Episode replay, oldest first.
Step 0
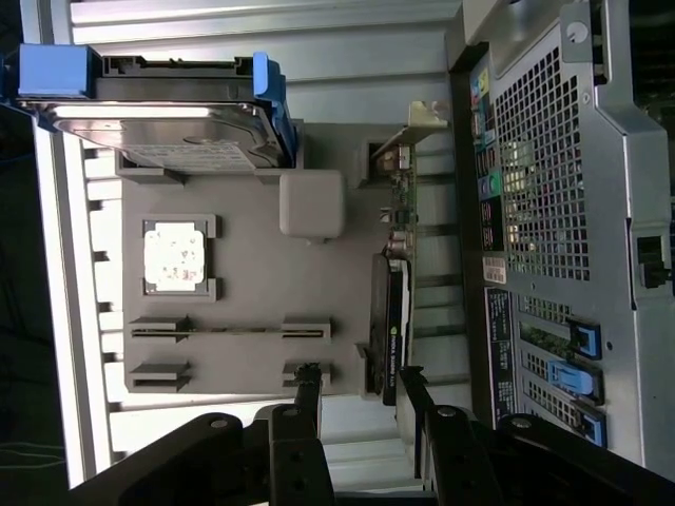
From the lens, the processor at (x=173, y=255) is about 301 mm away.
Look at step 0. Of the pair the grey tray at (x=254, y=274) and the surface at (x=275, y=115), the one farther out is the grey tray at (x=254, y=274).
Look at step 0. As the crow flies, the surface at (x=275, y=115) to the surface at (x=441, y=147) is 177 mm.
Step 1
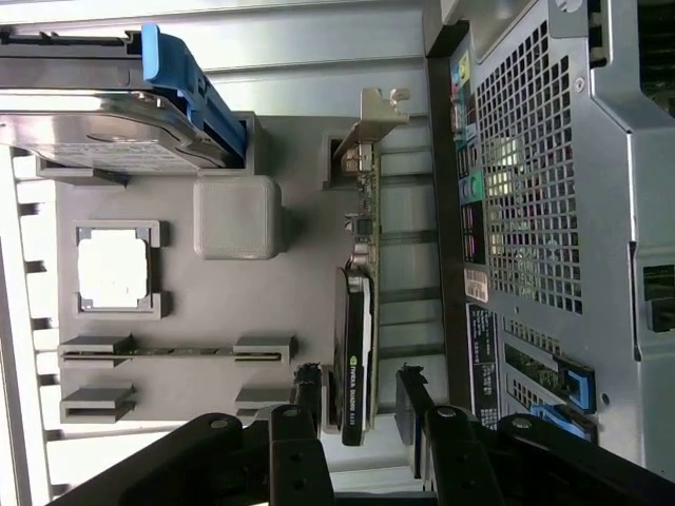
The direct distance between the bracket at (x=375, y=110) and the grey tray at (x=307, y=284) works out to 148 mm.
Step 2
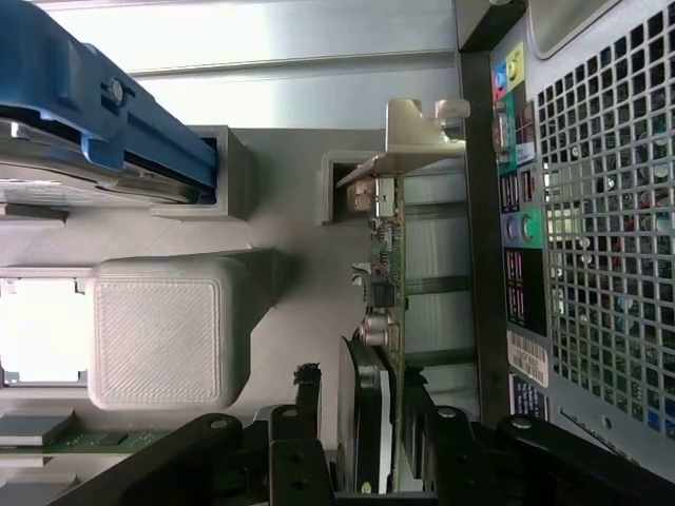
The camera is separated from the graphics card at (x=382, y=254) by 158 mm.
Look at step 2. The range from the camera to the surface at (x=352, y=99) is 217 mm.
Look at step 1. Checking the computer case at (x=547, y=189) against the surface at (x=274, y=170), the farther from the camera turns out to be the surface at (x=274, y=170).
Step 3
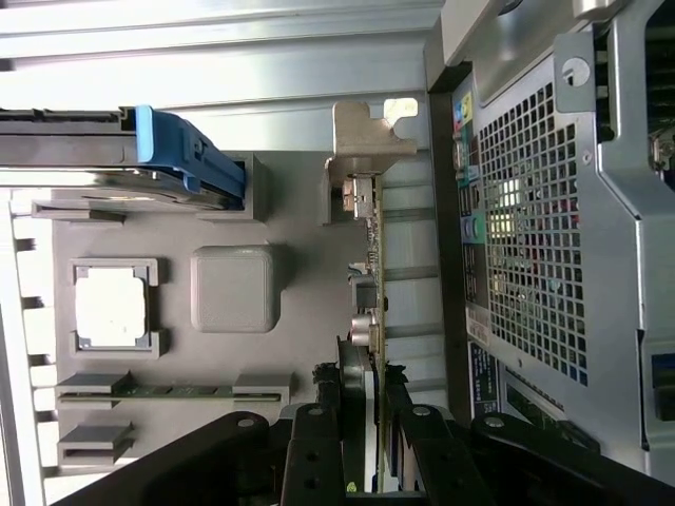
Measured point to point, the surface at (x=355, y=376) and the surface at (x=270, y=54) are 228 mm apart.
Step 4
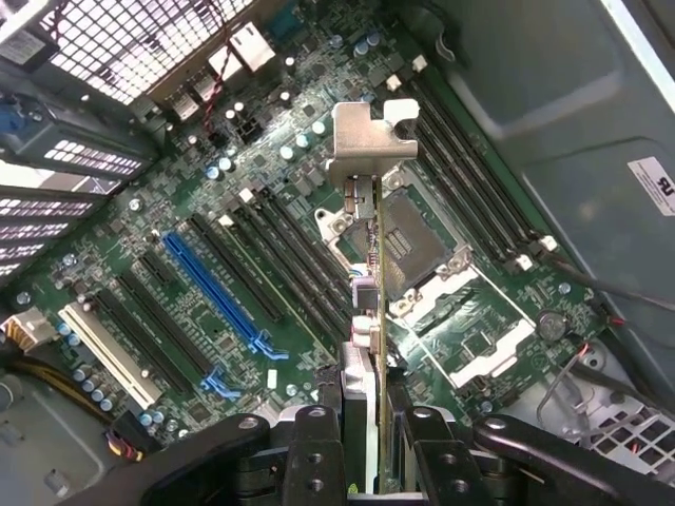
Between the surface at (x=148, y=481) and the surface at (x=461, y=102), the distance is 273 mm.
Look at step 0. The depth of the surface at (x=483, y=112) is 285 mm.
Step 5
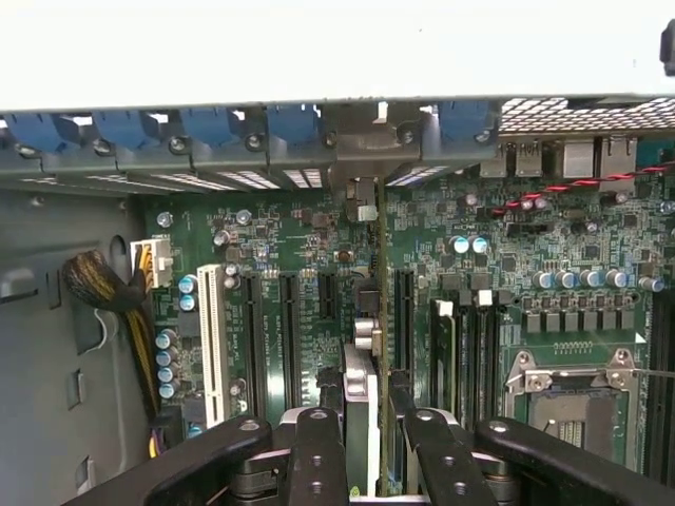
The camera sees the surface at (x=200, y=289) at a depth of 209 mm.
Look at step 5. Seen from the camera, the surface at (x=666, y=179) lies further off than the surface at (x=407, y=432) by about 121 mm.
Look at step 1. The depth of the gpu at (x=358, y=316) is 208 mm.
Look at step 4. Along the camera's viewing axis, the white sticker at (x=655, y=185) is 178 mm out.
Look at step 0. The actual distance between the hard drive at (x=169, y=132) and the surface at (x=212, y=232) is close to 119 mm.
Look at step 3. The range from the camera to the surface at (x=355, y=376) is 141 mm.
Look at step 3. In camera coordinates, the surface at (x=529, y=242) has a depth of 178 mm.
